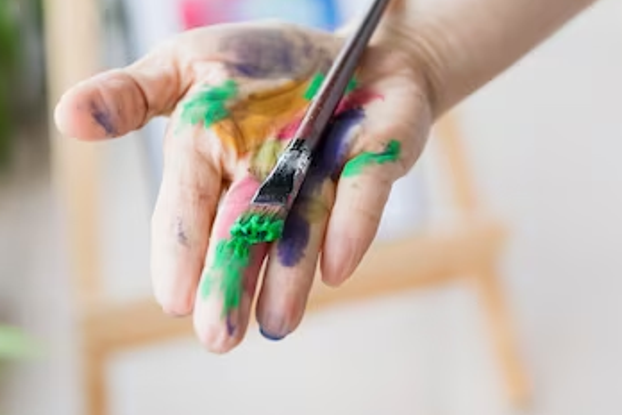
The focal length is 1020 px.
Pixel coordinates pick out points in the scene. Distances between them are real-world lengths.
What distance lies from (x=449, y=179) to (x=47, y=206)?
2.30 ft

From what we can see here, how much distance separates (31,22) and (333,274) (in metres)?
1.40

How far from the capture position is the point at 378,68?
57 centimetres

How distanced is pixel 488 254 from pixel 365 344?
0.96ft

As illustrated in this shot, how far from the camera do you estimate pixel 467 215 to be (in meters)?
1.24

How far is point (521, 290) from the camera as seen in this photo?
1.48 metres

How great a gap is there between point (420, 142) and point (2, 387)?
109 centimetres

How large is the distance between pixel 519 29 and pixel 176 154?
0.21 metres

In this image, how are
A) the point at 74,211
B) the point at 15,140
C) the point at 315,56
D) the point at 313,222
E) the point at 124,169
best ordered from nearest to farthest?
1. the point at 313,222
2. the point at 315,56
3. the point at 74,211
4. the point at 124,169
5. the point at 15,140

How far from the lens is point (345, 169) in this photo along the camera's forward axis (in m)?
0.51

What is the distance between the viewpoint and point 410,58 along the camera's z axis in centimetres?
57

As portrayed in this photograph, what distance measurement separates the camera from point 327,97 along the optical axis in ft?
1.78

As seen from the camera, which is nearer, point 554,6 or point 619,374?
point 554,6

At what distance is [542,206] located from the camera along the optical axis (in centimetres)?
154

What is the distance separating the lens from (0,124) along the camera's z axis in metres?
1.64

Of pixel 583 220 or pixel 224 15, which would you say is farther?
pixel 583 220

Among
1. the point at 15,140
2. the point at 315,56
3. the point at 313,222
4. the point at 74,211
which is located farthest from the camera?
the point at 15,140

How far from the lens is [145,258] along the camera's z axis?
1.30m

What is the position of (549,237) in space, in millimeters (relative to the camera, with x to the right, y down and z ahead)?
(356, 44, 1517)

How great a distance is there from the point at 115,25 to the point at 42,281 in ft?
1.63

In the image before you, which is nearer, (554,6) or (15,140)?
(554,6)

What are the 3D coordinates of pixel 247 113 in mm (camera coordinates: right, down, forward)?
(-35, -51, 558)

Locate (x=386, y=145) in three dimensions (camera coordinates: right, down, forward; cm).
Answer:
(4, -3, 52)
